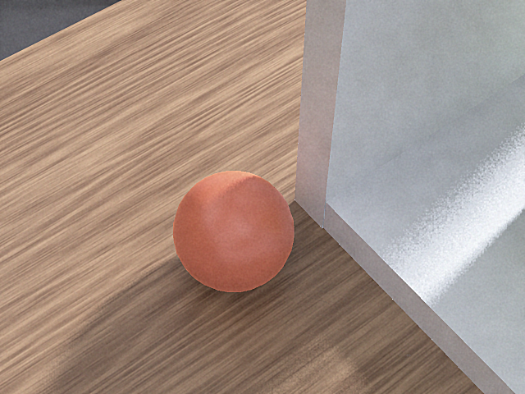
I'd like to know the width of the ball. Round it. 4 cm
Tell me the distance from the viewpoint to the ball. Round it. 29 cm
